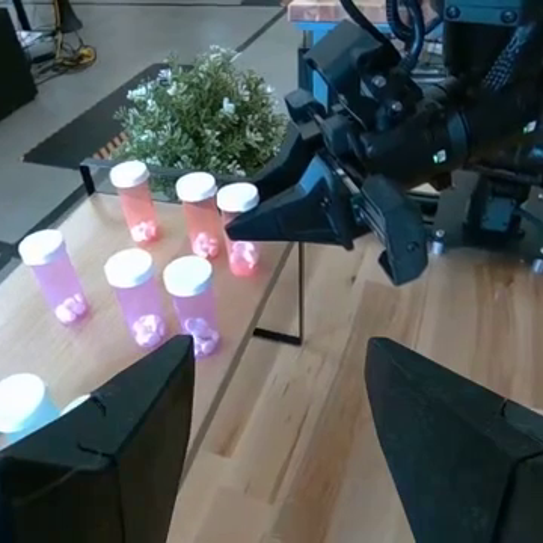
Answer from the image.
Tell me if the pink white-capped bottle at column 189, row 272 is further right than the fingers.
No.
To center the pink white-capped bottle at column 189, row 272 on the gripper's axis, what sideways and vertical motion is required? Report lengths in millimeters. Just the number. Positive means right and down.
[-41, 34]
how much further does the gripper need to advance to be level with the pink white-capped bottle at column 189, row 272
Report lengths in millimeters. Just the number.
155
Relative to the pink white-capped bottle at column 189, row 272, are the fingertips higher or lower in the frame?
Lower.
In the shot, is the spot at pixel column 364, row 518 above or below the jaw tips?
Below.
